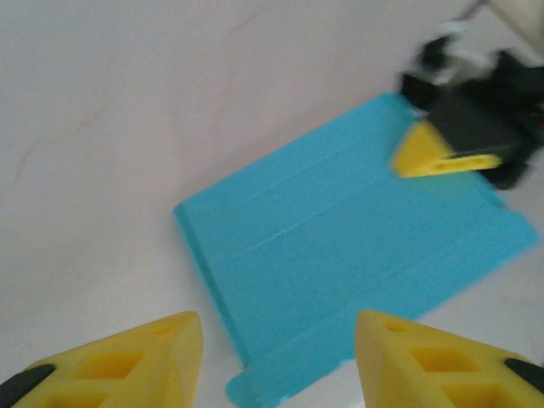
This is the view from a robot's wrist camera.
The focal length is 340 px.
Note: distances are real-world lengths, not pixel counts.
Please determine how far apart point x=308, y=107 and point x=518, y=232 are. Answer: The straight-line distance between point x=308, y=107 and point x=518, y=232 is 23.2 centimetres.
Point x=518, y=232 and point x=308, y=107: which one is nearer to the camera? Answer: Measured from the camera, the closer of point x=518, y=232 and point x=308, y=107 is point x=518, y=232.
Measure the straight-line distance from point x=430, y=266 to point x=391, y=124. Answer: Point x=430, y=266 and point x=391, y=124 sit about 11.6 centimetres from each other.
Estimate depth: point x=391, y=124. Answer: Looking through the camera, point x=391, y=124 is about 26.2 centimetres away.
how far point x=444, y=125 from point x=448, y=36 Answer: The distance from point x=444, y=125 to point x=448, y=36 is 11.0 centimetres.
